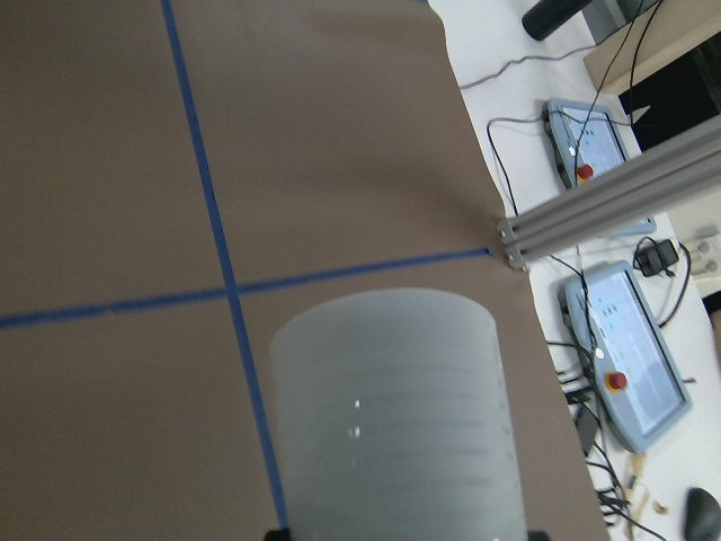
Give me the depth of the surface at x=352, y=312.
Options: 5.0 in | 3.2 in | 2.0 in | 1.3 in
5.0 in
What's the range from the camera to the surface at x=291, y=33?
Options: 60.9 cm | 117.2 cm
60.9 cm
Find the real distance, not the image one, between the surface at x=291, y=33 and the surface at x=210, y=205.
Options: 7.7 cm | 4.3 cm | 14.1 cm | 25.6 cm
25.6 cm
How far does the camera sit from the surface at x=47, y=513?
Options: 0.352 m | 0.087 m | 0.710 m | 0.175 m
0.352 m
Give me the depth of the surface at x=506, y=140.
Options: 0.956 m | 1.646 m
0.956 m
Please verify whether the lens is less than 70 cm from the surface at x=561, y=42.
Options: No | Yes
No
